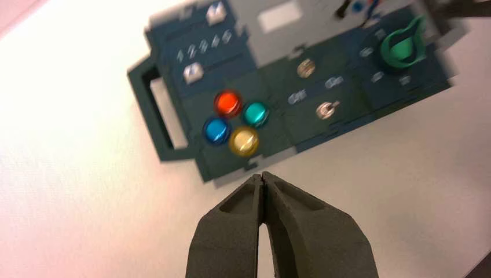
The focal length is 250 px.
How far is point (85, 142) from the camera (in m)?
0.357
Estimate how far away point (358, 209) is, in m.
0.358
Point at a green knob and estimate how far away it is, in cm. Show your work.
Location: (403, 48)
Edge pixels: (383, 60), (422, 37)
Apparent size = sqrt((422 - 383)^2 + (60 - 37)^2) = 45 px
Physical size ≈ 5.0 cm
Depth = focal length * physical size / apparent size = 250 * 5.0 / 45 = 27.8 cm
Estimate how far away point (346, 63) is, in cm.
29.0
